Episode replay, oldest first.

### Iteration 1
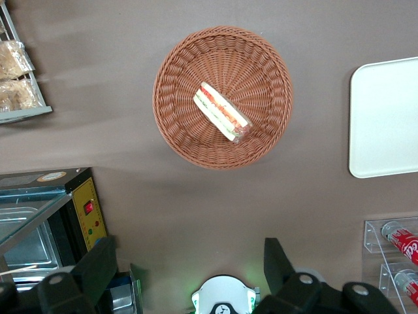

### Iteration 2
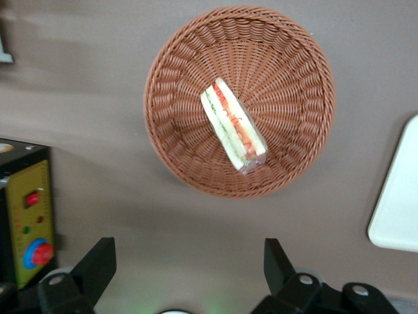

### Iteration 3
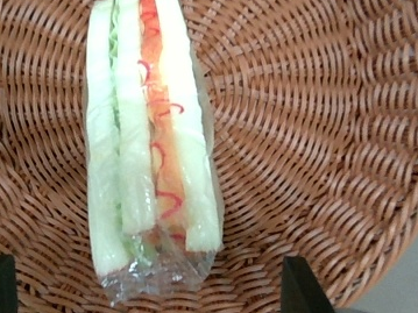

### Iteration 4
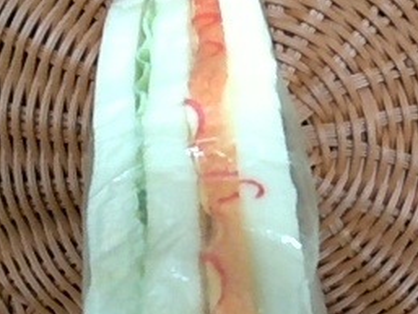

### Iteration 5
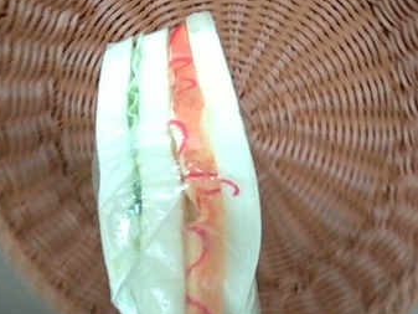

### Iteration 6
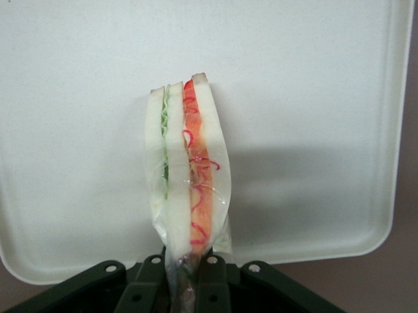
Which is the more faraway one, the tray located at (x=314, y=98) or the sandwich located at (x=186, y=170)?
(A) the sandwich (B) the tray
B
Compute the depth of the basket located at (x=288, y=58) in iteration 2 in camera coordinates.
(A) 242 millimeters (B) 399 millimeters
B
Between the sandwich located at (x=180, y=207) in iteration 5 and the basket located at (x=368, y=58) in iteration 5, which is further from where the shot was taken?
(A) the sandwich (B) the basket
B
